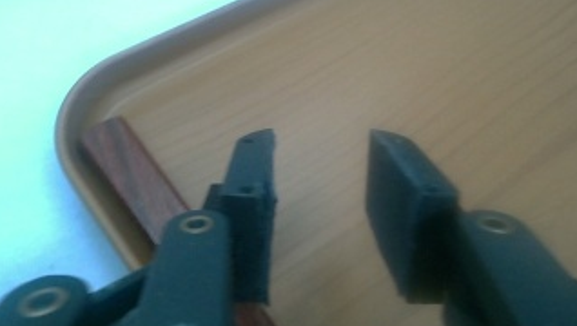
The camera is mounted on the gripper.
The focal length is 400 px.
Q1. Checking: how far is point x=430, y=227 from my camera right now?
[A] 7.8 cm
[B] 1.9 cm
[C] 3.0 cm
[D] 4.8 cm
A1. A

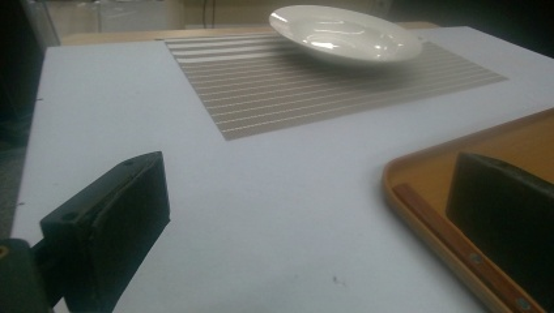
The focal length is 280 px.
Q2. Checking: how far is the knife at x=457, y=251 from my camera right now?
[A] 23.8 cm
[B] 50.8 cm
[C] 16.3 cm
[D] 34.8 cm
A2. C

